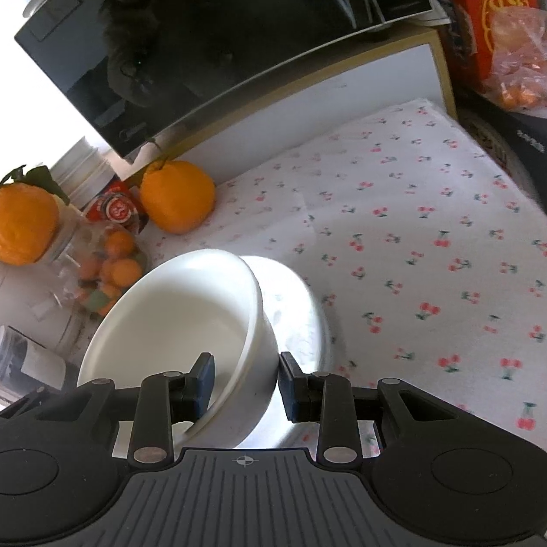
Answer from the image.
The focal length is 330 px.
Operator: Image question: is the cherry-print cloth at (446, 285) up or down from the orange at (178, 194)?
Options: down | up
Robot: down
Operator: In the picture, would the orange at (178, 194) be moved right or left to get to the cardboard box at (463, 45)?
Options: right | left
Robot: right
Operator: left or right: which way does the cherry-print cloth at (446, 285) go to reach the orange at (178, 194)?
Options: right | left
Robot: left
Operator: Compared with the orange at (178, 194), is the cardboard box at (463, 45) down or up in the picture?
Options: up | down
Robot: up
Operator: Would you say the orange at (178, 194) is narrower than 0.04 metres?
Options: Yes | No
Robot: No
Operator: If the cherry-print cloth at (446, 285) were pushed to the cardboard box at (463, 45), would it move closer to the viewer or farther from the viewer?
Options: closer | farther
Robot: farther
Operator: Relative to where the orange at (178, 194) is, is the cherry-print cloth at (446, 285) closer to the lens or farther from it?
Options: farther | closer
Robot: closer
